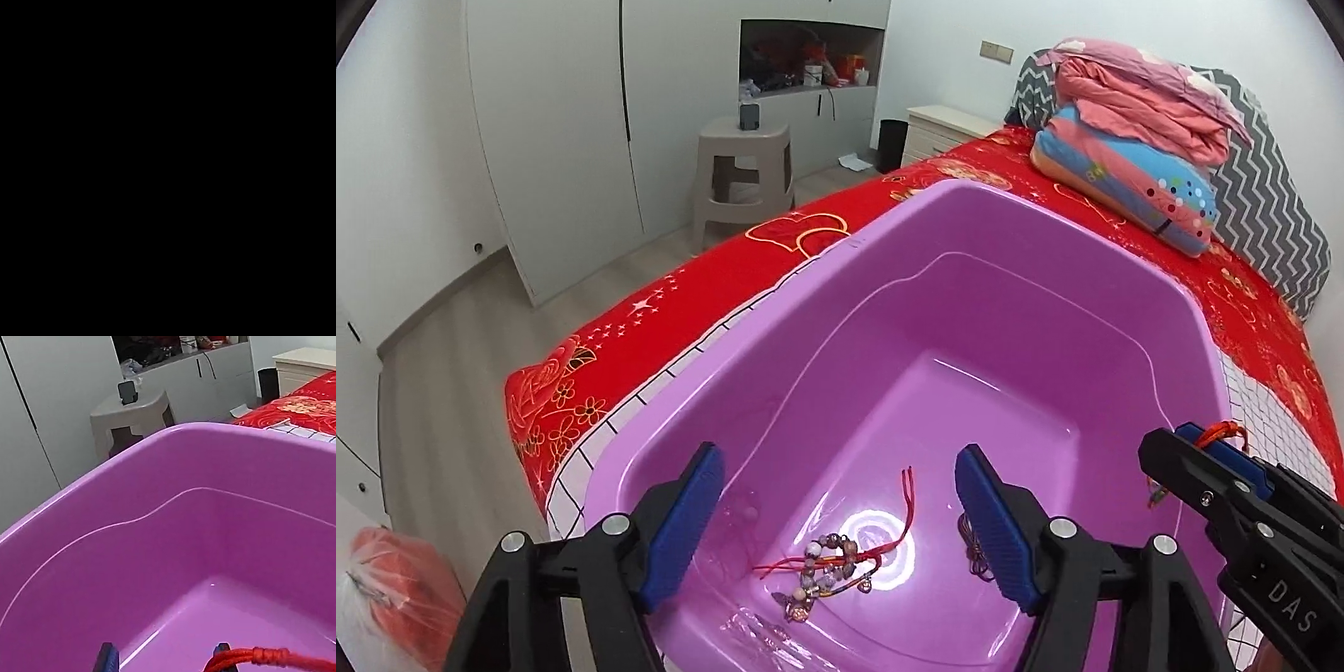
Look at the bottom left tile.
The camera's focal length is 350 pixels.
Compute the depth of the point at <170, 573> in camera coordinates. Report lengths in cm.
Roughly 35.9 cm from the viewpoint.

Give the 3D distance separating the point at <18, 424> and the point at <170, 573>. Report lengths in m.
It's about 1.277 m.

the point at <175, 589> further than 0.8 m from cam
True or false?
False.

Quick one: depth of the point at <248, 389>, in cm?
It's roughly 226.8 cm from the lens.

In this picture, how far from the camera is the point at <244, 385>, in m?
About 2.226 m from the camera.

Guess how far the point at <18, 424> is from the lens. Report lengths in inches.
Approximately 54.0 in.

